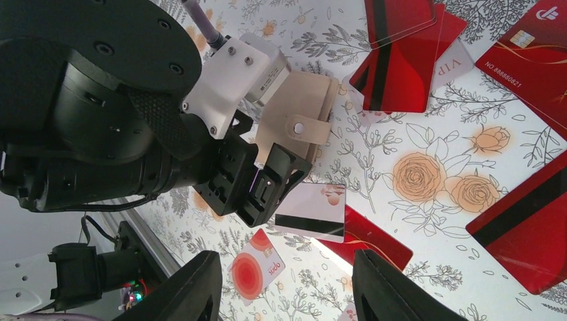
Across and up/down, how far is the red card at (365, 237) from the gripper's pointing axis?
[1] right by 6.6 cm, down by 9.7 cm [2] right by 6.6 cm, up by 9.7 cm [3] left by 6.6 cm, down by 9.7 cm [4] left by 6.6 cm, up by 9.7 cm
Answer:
[1]
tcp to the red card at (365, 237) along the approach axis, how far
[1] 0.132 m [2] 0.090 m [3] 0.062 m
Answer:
[1]
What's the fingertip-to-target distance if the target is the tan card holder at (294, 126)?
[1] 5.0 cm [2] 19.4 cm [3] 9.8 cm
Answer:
[2]
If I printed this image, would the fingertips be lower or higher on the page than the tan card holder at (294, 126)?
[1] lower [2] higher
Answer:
[1]
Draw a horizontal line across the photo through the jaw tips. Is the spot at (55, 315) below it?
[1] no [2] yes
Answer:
[2]
